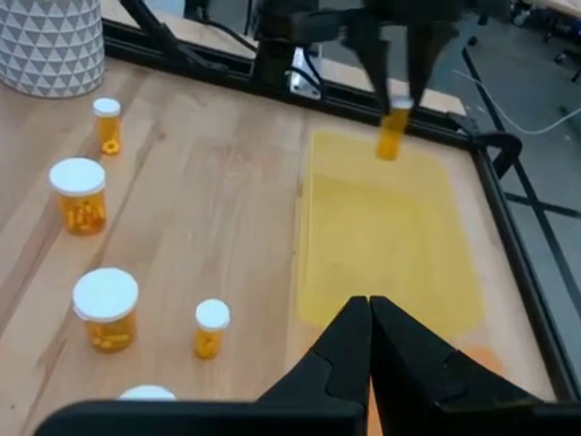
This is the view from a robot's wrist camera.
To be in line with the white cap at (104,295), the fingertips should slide 17.5 cm left.
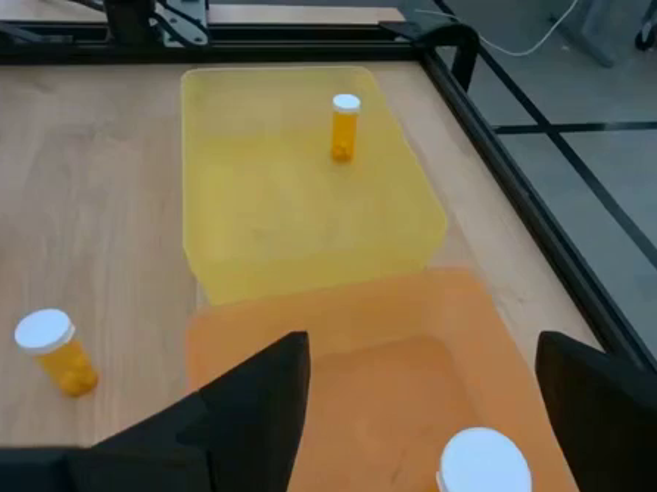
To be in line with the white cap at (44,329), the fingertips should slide 19.2 cm left.
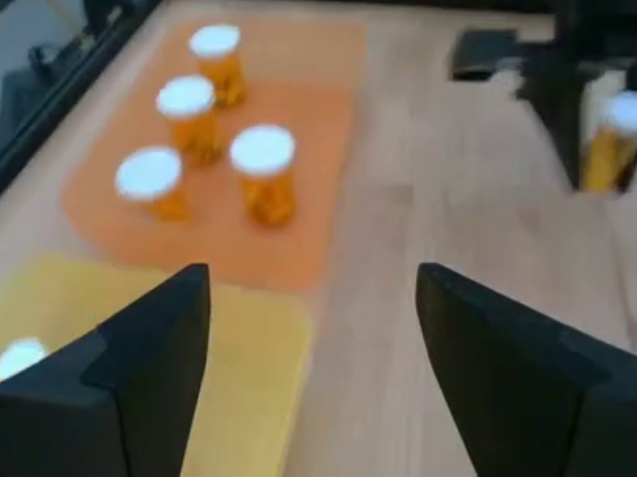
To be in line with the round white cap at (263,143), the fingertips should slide 1.6 cm left.
